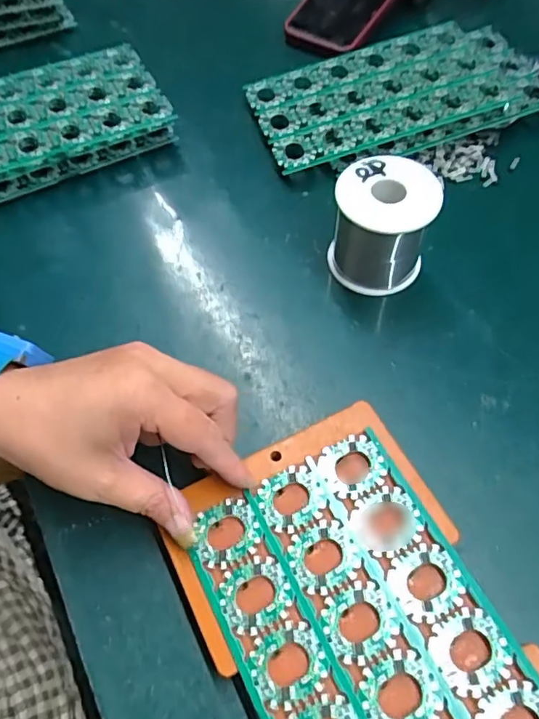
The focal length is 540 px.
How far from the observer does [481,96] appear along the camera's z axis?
0.459m

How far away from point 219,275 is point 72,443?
7.36 inches

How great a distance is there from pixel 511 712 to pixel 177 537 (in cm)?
17.0

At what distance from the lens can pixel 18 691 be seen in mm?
286

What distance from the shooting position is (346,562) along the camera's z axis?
0.895 ft

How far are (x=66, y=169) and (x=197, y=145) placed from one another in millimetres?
112

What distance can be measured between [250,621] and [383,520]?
3.32 inches

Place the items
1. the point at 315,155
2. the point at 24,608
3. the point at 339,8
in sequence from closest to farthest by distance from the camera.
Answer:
the point at 24,608
the point at 315,155
the point at 339,8

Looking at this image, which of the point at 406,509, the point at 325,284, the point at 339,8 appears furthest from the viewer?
the point at 339,8

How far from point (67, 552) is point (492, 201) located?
39.6cm

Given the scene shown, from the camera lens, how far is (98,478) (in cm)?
25.4

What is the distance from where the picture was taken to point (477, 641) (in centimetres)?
25.5

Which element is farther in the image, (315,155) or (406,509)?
(315,155)

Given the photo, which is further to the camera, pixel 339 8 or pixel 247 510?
pixel 339 8

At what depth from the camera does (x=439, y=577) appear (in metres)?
0.269

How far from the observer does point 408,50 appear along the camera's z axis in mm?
491

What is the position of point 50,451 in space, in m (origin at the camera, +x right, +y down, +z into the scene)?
(-0.101, 0.043, 0.246)

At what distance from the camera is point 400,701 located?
24.2cm

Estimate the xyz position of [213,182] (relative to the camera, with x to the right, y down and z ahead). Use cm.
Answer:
(-4.6, -14.4, 44.0)

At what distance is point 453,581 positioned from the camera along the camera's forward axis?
268mm

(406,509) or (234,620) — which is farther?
(406,509)

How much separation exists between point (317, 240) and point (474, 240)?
0.382 feet

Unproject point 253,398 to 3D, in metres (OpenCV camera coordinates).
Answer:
(-0.011, 0.025, 0.343)
